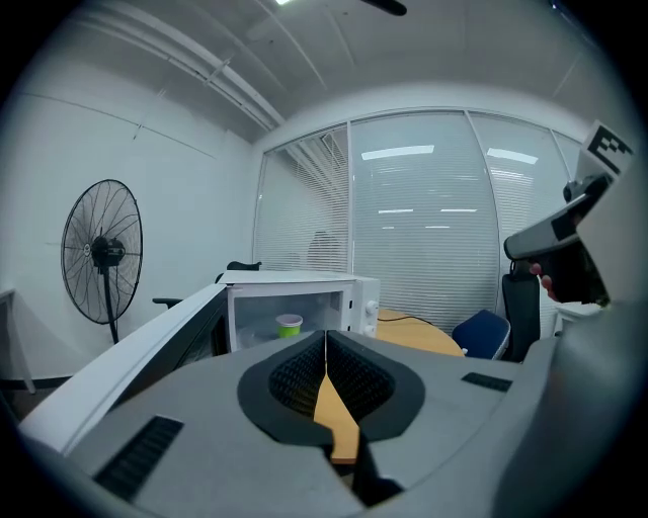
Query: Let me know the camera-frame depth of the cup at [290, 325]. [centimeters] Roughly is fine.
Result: It's about 39 centimeters away.
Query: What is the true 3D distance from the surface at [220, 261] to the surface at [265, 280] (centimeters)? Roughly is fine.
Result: Roughly 152 centimeters in a straight line.
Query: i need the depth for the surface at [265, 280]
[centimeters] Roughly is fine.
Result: The surface at [265, 280] sits about 34 centimeters away.
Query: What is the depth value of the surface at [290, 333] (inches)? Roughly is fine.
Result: Looks like 15 inches.
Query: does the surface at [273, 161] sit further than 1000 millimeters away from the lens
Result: yes
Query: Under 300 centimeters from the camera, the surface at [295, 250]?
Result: yes
